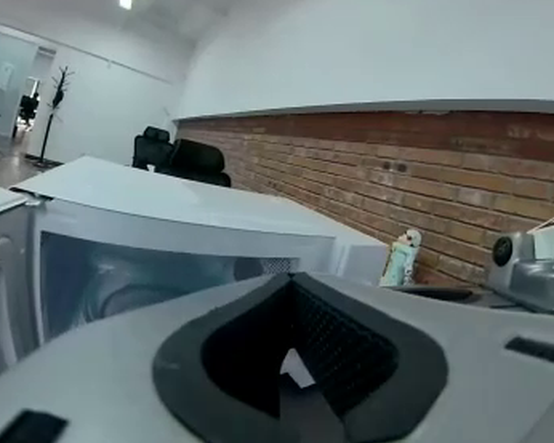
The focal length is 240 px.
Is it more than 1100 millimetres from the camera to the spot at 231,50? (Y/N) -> Y.
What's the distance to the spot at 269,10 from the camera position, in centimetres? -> 155.8
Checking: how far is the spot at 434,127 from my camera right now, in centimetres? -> 74.4
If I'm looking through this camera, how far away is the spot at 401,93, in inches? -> 28.6
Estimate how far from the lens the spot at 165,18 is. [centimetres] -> 306.9
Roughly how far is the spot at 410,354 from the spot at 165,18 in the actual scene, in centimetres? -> 504.8
